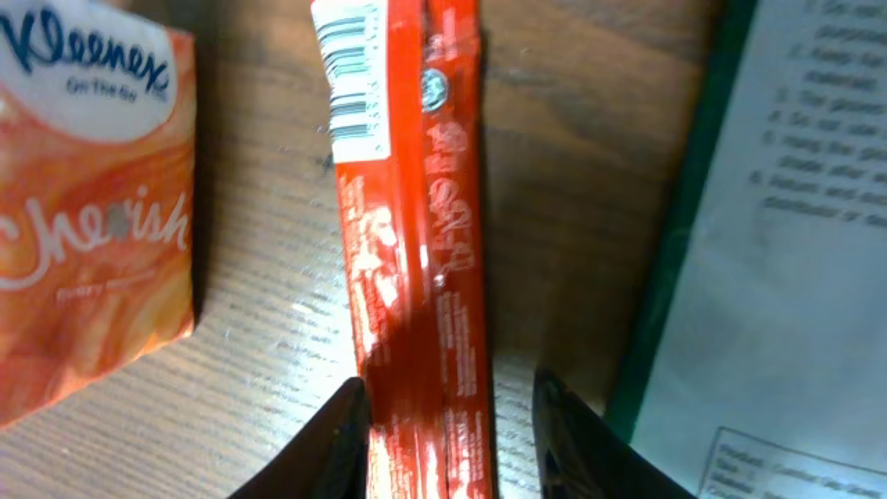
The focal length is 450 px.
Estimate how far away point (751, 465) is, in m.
0.085
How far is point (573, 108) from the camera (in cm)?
9.0
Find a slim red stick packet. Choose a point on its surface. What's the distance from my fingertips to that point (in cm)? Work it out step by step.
Where the fingertips would meet: pixel (438, 412), depth ≈ 9.5 cm
Slim red stick packet: pixel (398, 43), depth ≈ 8.6 cm
Forward = object depth - fingertip depth = 8.6 - 9.5 = -0.9 cm
Right of the fingertips ≈ -0.8 cm
Down from the fingertips ≈ -7.4 cm
Straight-line distance = √(forward² + right² + down²) = √((-0.9)² + (-0.8)² + (-7.4)²) = 7.5 cm
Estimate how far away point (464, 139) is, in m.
0.091
